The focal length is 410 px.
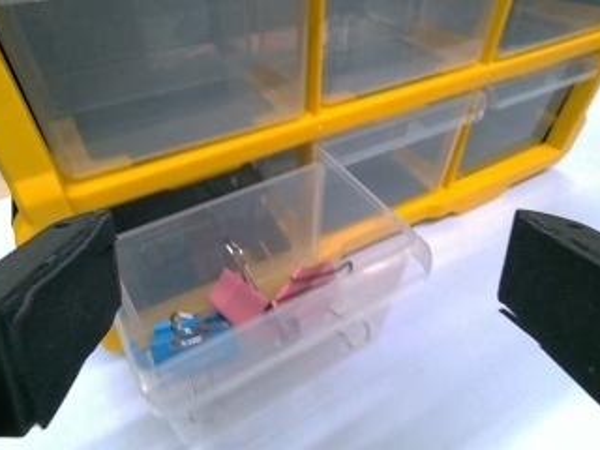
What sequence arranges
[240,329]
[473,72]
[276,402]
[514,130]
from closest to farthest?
[240,329], [276,402], [473,72], [514,130]

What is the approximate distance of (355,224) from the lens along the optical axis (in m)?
0.20

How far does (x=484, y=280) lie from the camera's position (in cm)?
28.3

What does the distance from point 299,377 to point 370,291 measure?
0.300ft

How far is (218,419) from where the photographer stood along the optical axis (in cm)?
20.0

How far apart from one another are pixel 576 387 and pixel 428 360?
79 mm

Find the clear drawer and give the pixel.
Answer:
[334, 254]

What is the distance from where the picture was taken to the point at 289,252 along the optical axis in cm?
23.4

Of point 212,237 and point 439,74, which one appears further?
point 439,74

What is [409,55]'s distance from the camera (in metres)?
0.22

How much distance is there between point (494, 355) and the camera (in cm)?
24.3

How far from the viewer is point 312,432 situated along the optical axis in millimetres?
209

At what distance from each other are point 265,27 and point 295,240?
112mm

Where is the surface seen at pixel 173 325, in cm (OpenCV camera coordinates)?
(-6.4, 5.1, 20.4)

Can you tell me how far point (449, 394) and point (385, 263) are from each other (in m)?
0.11

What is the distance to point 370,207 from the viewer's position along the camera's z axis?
18.6cm

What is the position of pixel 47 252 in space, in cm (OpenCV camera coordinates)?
(-4.7, 0.5, 7.3)

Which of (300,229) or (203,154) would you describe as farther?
(300,229)
